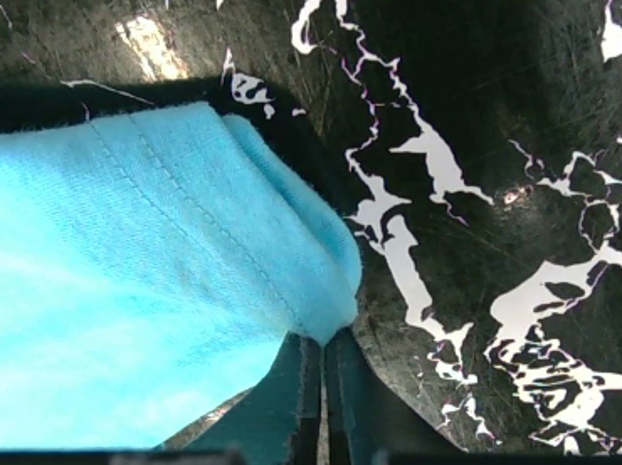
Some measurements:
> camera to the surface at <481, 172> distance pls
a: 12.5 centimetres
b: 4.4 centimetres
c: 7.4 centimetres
a
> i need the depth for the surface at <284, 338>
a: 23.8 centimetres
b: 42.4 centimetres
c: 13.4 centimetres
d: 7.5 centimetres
c
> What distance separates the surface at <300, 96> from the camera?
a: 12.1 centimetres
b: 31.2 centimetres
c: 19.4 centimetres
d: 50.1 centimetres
a
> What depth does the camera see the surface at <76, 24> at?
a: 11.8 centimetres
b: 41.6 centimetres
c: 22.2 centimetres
a
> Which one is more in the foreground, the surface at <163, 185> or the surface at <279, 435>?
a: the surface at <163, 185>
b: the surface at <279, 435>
b
